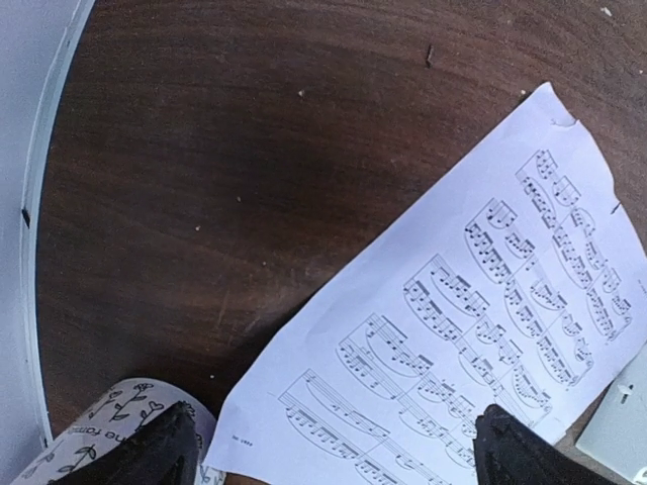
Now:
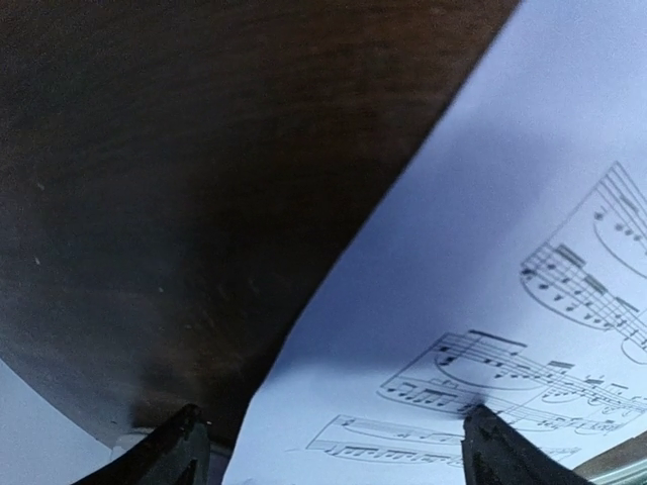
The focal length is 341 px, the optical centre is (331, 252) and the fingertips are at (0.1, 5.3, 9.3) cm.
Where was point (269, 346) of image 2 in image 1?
[291, 308]
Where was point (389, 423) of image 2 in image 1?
[332, 388]
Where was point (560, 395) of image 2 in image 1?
[428, 392]
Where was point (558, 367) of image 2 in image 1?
[424, 361]
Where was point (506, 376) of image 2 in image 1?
[398, 360]
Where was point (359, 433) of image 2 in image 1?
[312, 395]
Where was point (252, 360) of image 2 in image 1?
[275, 317]
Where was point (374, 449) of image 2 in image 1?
[314, 421]
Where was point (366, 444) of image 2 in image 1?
[311, 411]
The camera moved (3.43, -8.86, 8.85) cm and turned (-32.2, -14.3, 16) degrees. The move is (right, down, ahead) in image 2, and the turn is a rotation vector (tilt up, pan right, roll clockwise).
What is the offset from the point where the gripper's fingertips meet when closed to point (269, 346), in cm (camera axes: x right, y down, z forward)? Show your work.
Match in image 1: (291, 308)
Lens distortion: small
Without the rotation = (291, 308) rotated by (32.2, 14.3, -16) degrees = (367, 107)
Disparity in y = 107 - 346 = -239 px
Pixels from centre = 107 - 252 = -145 px
Depth = (focal length * move down - pixels from centre * move ahead) / disparity = (341 * (-8.86) - (-145) * 8.85) / (-239) = (-3021.26 - (-1283.25)) / (-239) = -1738.01 / (-239) = 7.3 cm
Right of the camera = (x - centre x) * depth / focal length = (269 - 331) * 7.3 / 341 = -1.3 cm
Down from the camera = (y - centre y) * depth / focal length = (346 - 252) * 7.3 / 341 = 2.0 cm
Offset = (right, down, depth) - fingertips = (-1.3, 2.0, 7.3) - (0.1, 5.3, 9.3) = (-1.4, -3.3, -2.0) cm
Is that point where the fingertips would close? no
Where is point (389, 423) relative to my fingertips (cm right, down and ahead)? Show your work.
Match in image 1: (332, 388)
Lens distortion: significant, but it mostly cancels in the depth
Without the rotation = (332, 388) rotated by (32.2, 14.3, -16) degrees = (428, 174)
Disparity in y = 174 - 423 = -249 px
Pixels from centre = 174 - 252 = -78 px
Depth = (focal length * move down - pixels from centre * move ahead) / disparity = (341 * (-8.86) - (-78) * 8.85) / (-249) = (-3021.26 - (-690.3)) / (-249) = -2330.96 / (-249) = 9.4 cm
Right of the camera ~ 1.8 cm
Down from the camera ~ 5.2 cm
Offset = (right, down, depth) - fingertips = (1.8, 5.2, 9.4) - (0.1, 5.3, 9.3) = (1.7, -0.1, 0.1) cm
Is that point where the fingertips would close? yes
